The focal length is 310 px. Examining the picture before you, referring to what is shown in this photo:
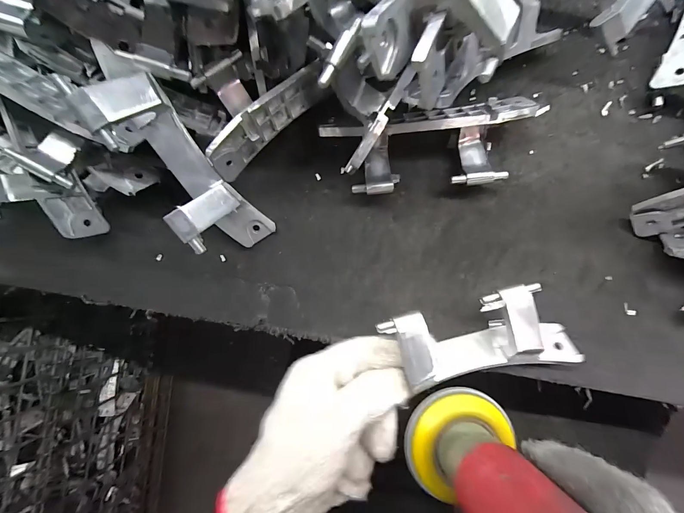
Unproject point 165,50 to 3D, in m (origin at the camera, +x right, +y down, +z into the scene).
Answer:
(-0.106, -0.123, 0.183)

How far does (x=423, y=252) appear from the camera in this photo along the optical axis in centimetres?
23.6

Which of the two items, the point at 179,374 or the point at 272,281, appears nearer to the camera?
the point at 272,281

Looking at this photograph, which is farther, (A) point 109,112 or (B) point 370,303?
(B) point 370,303

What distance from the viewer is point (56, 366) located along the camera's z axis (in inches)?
19.96

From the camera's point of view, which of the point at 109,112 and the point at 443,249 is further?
the point at 443,249

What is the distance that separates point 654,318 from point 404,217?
19.9cm

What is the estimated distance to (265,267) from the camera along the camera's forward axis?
24.4 centimetres

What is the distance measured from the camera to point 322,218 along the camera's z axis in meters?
0.243

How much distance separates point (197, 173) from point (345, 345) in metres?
0.157

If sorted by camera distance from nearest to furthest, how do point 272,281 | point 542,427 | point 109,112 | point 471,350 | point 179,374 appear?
point 109,112, point 471,350, point 272,281, point 542,427, point 179,374

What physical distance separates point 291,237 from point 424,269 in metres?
0.107

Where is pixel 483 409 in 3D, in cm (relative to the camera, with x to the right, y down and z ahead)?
(9.1, 9.9, 19.8)

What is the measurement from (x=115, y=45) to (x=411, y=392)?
0.932 feet

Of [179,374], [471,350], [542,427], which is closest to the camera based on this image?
[471,350]

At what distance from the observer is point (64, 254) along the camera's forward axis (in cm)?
25.7

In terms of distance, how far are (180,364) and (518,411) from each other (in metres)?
0.822

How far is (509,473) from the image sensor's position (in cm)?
14.1

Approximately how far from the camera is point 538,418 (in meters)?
0.364

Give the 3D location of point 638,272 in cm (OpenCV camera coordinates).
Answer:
(22.3, 1.2, 23.1)

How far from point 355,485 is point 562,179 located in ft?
0.871

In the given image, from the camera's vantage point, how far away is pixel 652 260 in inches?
9.03

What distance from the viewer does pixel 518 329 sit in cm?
19.5
